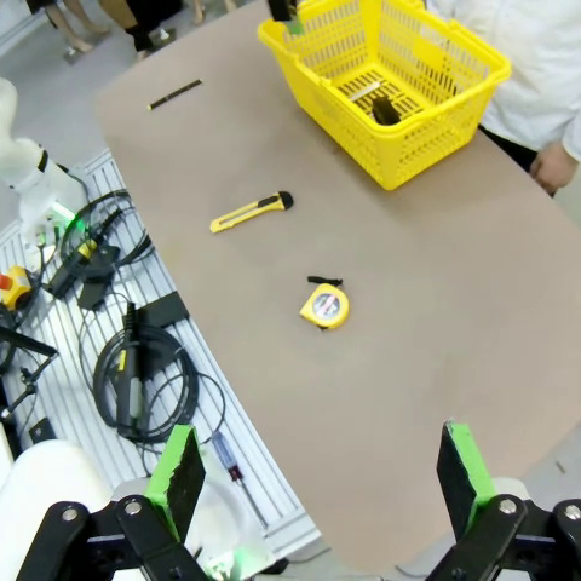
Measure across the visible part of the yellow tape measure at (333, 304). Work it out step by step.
Actual size ≈ 5.9 cm
Opposite edges: (308, 298), (348, 308)
Size in pixels = √((348 − 308)² + (308 − 298)²) = 41 px
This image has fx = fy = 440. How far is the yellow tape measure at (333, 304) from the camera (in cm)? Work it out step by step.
Distance from the camera = focal length × actual size / size in pixels = 440 × 5.9 / 41 = 63.3 cm
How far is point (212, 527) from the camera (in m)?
0.62
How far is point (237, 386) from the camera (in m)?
0.62
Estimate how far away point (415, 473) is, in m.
0.54
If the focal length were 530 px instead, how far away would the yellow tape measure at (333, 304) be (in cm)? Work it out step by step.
Distance from the camera = focal length × actual size / size in pixels = 530 × 5.9 / 41 = 76.3 cm
